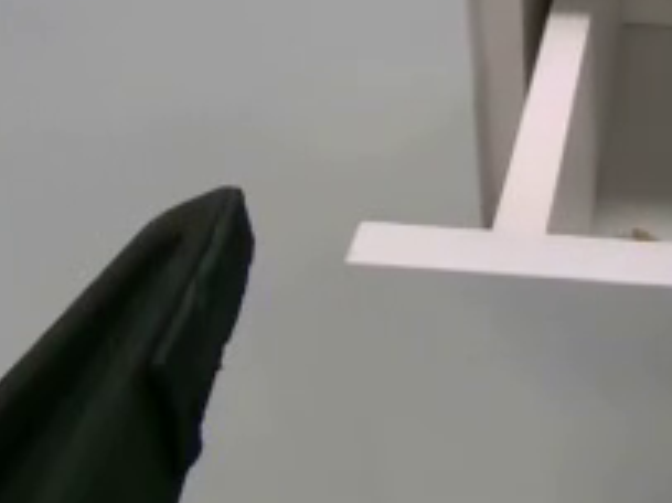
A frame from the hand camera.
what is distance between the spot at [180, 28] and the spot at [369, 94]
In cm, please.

~8.1 centimeters.

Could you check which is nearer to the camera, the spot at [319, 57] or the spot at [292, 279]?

The spot at [319, 57].

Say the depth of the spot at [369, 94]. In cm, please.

~47.9 centimeters.

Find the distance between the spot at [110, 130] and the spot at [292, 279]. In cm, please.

~10.6 centimeters.

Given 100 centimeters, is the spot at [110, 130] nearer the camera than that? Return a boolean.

True

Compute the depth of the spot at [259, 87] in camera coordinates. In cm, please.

~49.2 centimeters.

